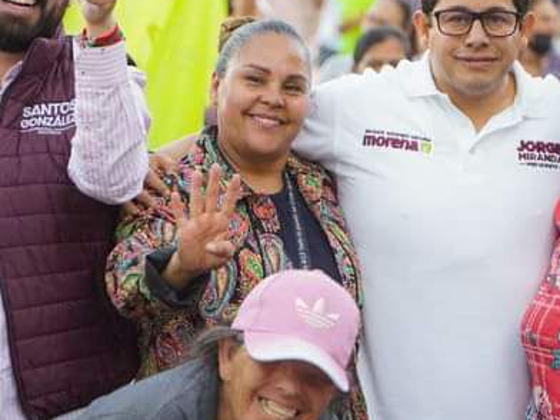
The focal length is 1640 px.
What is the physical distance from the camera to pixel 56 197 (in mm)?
4215

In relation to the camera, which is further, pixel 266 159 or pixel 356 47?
pixel 356 47

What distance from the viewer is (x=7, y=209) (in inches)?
165

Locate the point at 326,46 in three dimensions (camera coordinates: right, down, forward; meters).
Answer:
(0.35, -1.23, 12.34)

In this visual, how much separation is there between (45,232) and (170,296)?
0.47 metres

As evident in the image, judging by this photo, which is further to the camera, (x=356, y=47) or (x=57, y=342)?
(x=356, y=47)

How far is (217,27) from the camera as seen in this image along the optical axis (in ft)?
20.4

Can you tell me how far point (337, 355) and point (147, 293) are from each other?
67 centimetres

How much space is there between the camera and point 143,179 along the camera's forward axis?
13.7ft

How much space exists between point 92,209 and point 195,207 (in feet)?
1.57

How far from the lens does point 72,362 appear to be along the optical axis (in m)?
4.19

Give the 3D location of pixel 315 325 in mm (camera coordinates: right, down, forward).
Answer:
(73, 240, 3422)

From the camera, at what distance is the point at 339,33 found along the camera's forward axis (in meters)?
12.3

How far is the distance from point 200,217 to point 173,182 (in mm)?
436

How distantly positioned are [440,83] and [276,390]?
1.15 meters

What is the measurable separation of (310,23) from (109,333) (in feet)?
41.1

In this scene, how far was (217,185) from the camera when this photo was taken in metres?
3.89

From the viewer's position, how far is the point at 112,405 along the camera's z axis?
11.6 ft

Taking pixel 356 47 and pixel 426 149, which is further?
pixel 356 47

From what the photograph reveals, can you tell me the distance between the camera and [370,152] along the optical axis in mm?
4217

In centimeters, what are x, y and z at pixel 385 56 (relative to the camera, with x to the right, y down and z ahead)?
(49, -71, 761)
